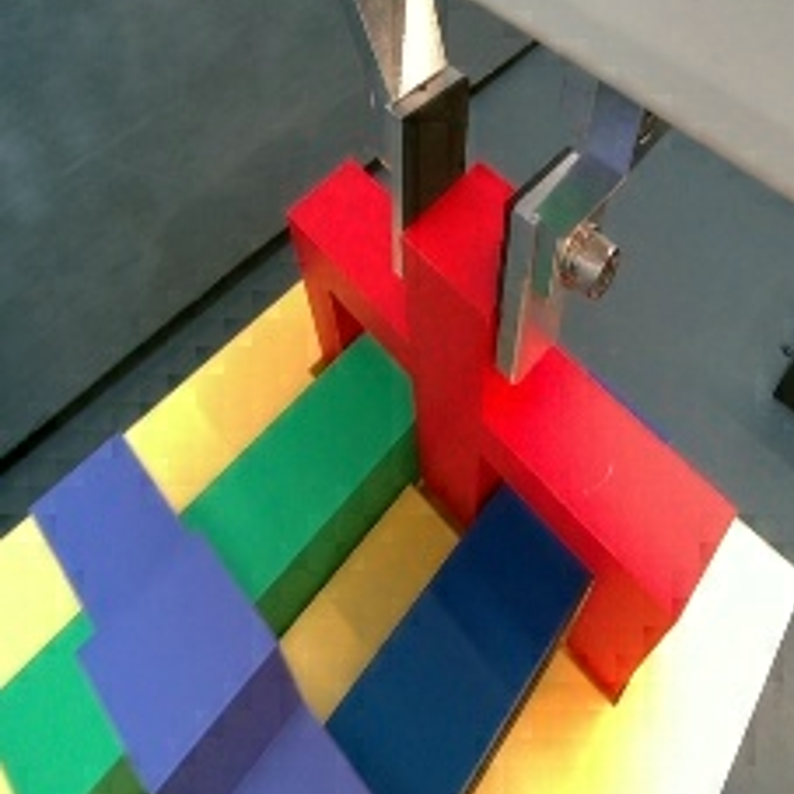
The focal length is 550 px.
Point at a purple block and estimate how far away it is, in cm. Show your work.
Pixel: (190, 680)
Edge pixels: (119, 614), (264, 750)
Apparent span = √((264 − 119)² + (750 − 614)²) = 199 px
Physical span ≈ 4.2 cm
Depth = focal length × physical span ÷ apparent span = 550 × 4.2 ÷ 199 = 11.6 cm
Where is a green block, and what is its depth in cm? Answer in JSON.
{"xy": [295, 501], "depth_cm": 18.4}
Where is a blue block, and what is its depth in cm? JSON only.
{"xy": [417, 725], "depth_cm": 15.2}
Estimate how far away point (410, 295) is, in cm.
15.1
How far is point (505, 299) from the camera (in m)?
0.12
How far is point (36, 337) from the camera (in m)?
0.28
